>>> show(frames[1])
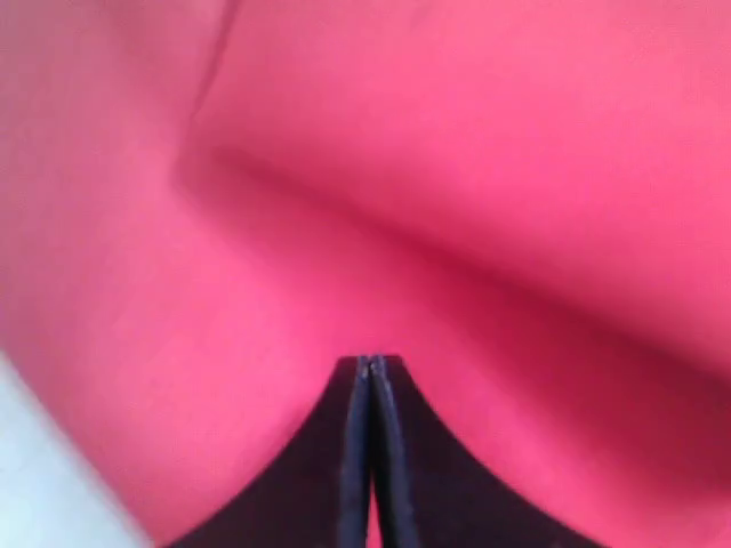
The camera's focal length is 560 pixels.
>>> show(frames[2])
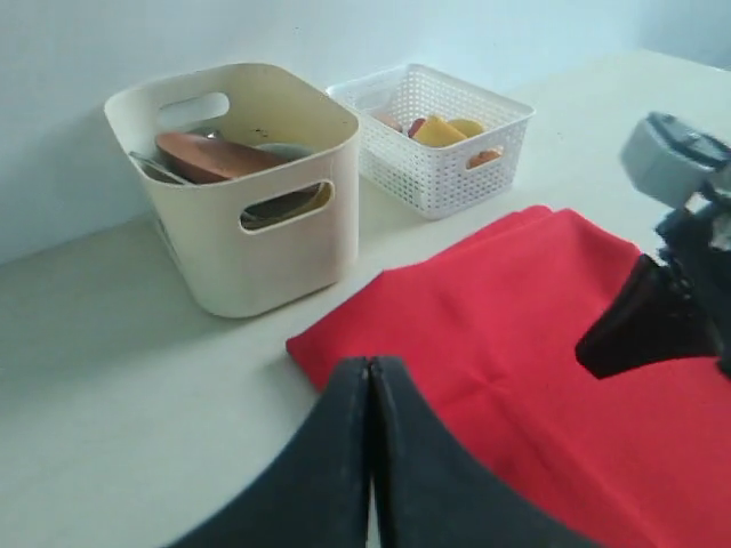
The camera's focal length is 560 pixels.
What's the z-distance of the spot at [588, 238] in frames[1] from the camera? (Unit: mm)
129
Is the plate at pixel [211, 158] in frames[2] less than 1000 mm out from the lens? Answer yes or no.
yes
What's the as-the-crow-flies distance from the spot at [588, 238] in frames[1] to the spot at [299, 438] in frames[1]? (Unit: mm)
82
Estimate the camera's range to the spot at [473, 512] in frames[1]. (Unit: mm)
65
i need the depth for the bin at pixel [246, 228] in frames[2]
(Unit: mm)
448
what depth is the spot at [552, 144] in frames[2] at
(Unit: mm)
746
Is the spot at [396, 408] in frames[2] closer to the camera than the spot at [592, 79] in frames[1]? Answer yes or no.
yes
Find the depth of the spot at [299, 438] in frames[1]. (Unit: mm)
83
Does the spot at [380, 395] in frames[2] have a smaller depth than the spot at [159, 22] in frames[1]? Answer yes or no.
yes
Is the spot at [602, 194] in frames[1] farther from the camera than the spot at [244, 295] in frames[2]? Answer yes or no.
no
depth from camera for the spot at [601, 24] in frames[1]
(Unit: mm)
127
